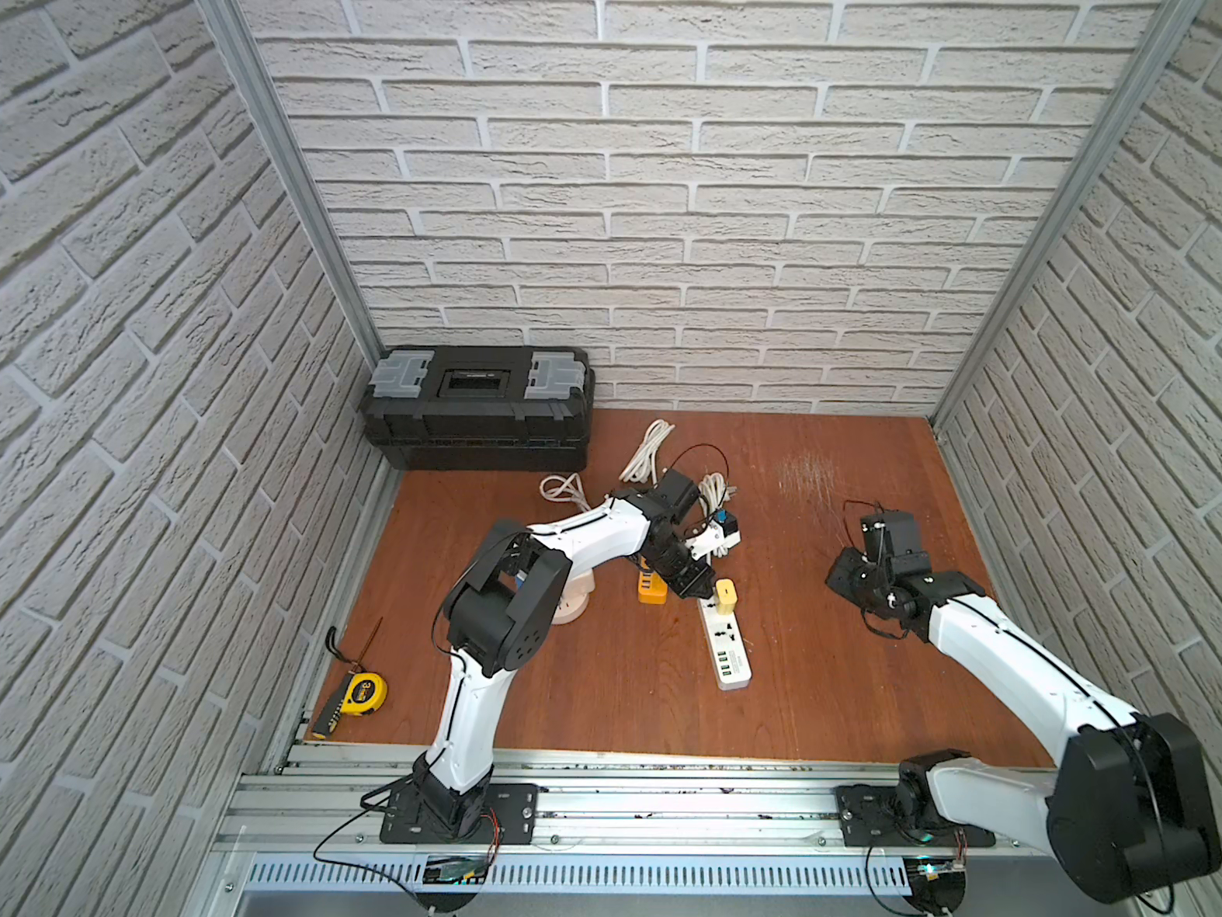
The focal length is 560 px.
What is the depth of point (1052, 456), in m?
0.930
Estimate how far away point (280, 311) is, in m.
0.846
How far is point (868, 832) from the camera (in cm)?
74.3
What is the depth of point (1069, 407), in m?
0.892
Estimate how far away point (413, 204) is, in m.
0.914
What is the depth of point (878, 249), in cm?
97.9
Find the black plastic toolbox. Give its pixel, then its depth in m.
(423, 408), 1.005 m
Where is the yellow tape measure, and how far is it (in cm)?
(359, 693), 83.5 cm
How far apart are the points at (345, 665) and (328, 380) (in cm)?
48.4
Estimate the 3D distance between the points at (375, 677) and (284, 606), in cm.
18.2
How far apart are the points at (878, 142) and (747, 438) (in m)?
0.569
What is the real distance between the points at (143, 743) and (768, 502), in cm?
95.9
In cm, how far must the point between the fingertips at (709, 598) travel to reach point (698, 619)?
4.2
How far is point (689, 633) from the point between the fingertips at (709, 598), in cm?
6.8
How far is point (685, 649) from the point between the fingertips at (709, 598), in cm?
9.1
